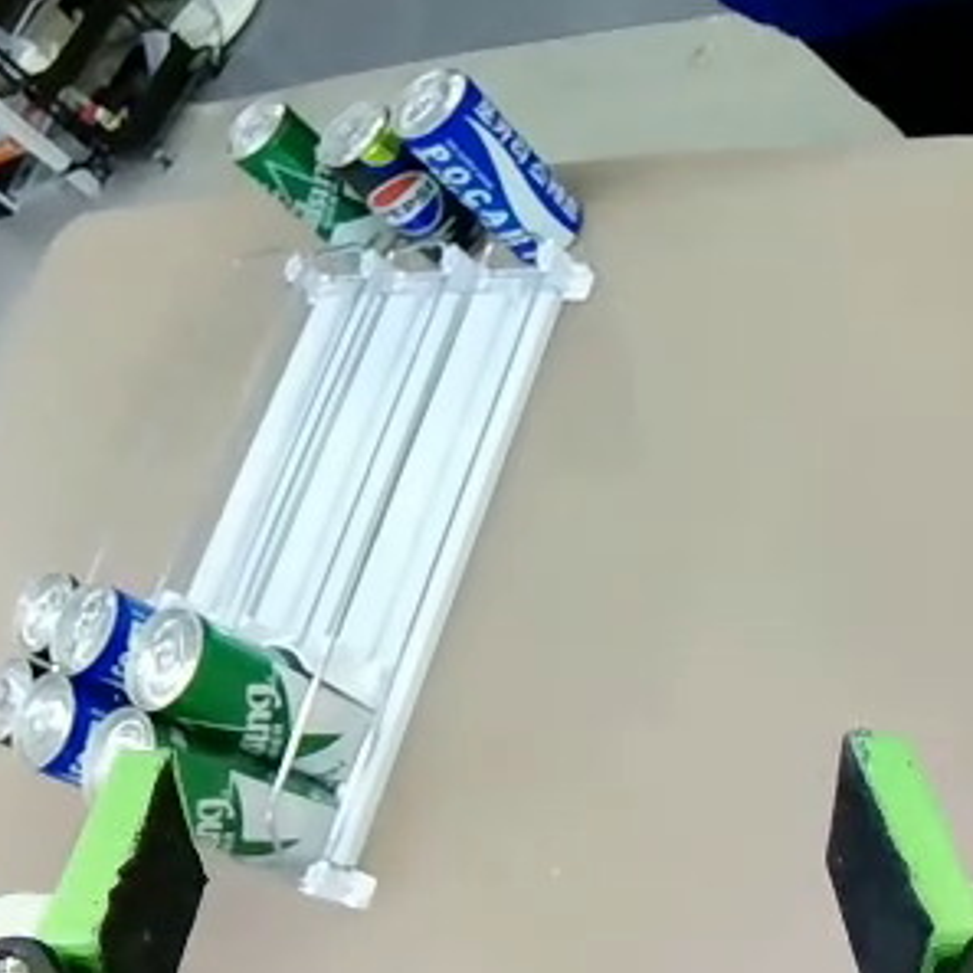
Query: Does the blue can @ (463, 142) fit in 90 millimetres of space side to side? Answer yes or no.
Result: yes
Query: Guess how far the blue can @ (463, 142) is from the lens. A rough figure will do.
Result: approx. 655 millimetres
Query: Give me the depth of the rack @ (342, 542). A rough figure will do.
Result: approx. 702 millimetres
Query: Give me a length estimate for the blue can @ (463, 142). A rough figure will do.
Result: approx. 132 millimetres
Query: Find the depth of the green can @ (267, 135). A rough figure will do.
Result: approx. 740 millimetres
